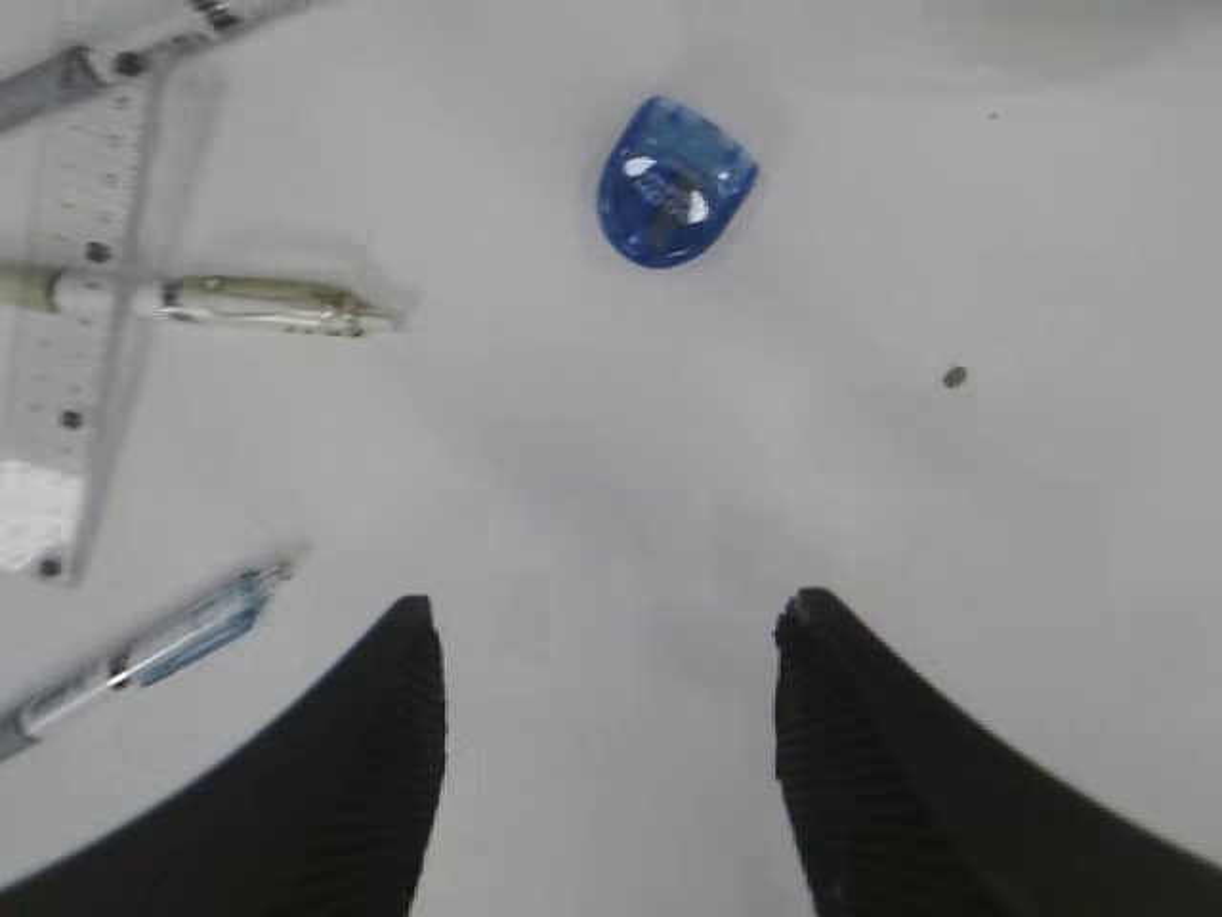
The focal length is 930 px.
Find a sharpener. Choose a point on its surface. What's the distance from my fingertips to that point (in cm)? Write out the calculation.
Where the fingertips would meet: at (605, 619), depth ≈ 12.1 cm
Sharpener: at (673, 182), depth ≈ 24.4 cm
Ahead = object depth − fingertip depth = 24.4 − 12.1 = 12.3 cm
Right of the fingertips ≈ 1.6 cm
Down from the fingertips ≈ -8.8 cm
Distance = √(ahead² + right² + down²) = √(12.3² + 1.6² + (-8.8)²) = 15.2 cm
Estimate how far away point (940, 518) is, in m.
0.278
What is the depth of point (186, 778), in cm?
30.5
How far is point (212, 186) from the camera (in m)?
0.267
